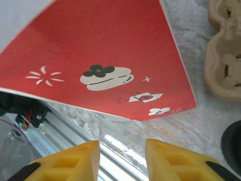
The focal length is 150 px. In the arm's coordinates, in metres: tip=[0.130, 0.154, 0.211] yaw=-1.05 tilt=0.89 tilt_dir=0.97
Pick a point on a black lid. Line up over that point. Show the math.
Black lid: at (234, 145)
Going straight down, the gripper lands at: (175, 142)
Offset right in the image ~ 0.079 m
Offset up in the image ~ -0.004 m
Image right, in the arm's axes = (cos(yaw), sin(yaw)) = (cos(-1.05), sin(-1.05)) = (0.498, -0.867)
Image up, in the arm's axes = (-sin(yaw), cos(yaw)) = (0.867, 0.498)
Move = offset right * image right + offset up * image up = 0.079 * (0.498, -0.867) + (-0.004) * (0.867, 0.498) = (0.036, -0.070) m
Goal = tip + move = (0.130, 0.154) + (0.036, -0.070) = (0.166, 0.084) m
Length of the move = sqrt(0.036**2 + (-0.070)**2) = 0.079 m
Lined up before moving (within 0.02 m)? 0.079 >= 0.02, so no
